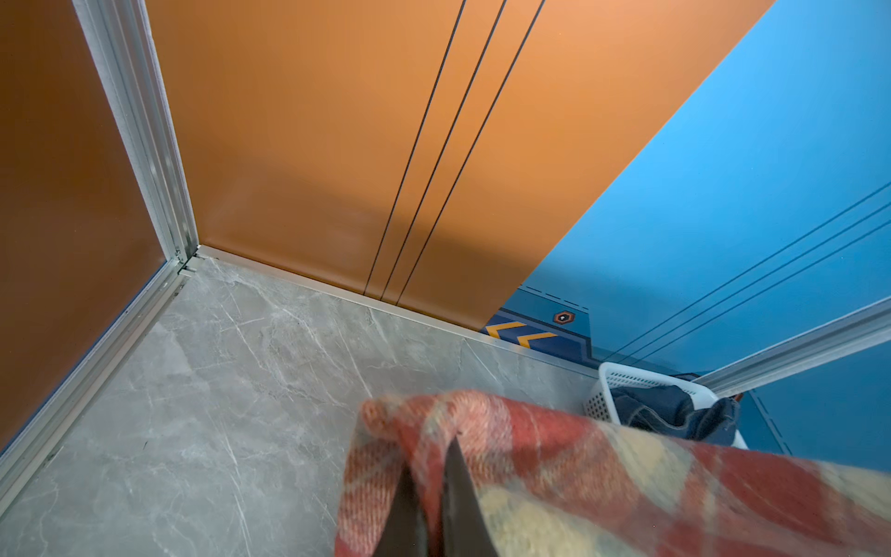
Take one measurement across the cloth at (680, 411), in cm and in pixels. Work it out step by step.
Physical span ≈ 22.3 cm
Edge pixels: (613, 398), (736, 423)
Apparent span = √((736 - 613)² + (423 - 398)²) = 126 px
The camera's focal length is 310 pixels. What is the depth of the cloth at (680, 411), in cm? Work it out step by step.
Distance = focal length · physical span / apparent span = 310 · 22.3 / 126 = 54.9 cm
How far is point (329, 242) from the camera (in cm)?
57.0
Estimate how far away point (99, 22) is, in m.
0.326
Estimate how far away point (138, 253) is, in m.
0.492
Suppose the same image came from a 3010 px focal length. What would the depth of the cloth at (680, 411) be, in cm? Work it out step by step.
Distance = focal length · physical span / apparent span = 3010 · 22.3 / 126 = 532.7 cm
